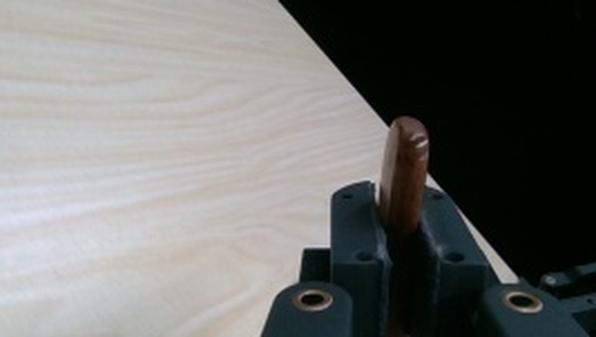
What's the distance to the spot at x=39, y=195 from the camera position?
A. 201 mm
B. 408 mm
A
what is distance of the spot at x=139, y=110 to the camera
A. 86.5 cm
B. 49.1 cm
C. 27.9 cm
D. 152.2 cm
C
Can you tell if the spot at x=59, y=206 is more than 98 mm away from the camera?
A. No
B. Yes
B
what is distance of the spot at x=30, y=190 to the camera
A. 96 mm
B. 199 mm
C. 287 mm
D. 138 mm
B
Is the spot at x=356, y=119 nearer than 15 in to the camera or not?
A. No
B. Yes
A
